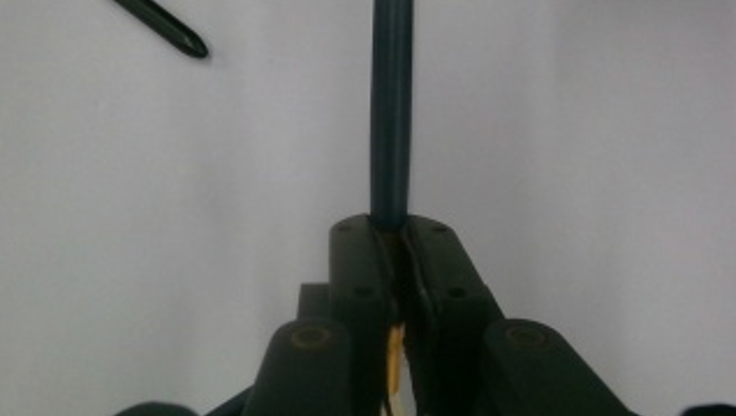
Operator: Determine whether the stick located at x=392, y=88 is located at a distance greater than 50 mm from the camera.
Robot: Yep
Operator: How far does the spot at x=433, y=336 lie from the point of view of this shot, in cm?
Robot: Around 7.2 cm
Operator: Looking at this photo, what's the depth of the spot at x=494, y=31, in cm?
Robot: Around 17.2 cm
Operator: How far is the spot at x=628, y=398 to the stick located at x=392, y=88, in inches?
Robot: Around 5.3 in
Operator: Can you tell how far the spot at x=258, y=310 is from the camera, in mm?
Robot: Around 145 mm
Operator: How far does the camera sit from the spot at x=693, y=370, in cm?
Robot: Around 16.6 cm
